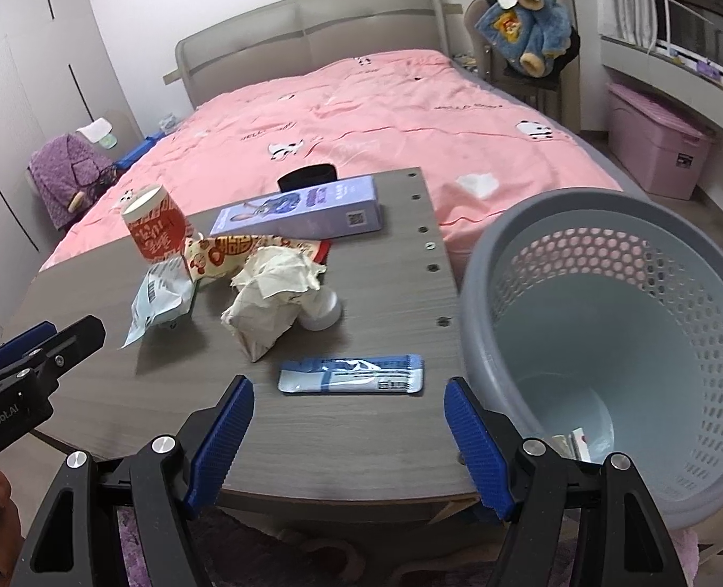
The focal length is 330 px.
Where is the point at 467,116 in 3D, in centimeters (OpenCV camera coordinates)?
(25.1, -41.2, 65.2)

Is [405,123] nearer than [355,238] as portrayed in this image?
No

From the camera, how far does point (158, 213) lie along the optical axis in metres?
0.261

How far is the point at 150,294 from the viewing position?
0.215 metres

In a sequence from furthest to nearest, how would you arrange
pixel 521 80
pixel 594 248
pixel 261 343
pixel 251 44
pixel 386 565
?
1. pixel 251 44
2. pixel 521 80
3. pixel 386 565
4. pixel 594 248
5. pixel 261 343

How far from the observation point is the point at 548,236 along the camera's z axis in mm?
245

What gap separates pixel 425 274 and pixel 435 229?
5.3cm

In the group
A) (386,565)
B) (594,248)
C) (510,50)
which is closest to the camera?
(594,248)

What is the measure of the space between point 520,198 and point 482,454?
0.428 m

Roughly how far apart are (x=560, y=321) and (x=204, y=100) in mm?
2506

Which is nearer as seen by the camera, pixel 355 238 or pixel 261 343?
pixel 261 343

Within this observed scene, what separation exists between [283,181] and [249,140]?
54.2 cm

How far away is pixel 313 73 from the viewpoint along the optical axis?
1.639m

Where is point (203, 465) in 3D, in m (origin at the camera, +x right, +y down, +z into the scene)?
(-0.039, 0.042, 0.065)

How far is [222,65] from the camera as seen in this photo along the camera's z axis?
1.712 m

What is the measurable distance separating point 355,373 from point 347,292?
0.068 meters

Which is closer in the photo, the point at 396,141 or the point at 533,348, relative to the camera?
the point at 533,348

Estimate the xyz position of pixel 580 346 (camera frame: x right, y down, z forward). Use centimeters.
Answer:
(25.8, 6.1, 31.6)

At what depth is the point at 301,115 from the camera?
89.1 cm

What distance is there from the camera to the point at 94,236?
0.654 metres

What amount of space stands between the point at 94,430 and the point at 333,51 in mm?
2298

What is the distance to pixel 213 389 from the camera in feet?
0.639

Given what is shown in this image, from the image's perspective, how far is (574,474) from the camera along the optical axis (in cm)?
6.3
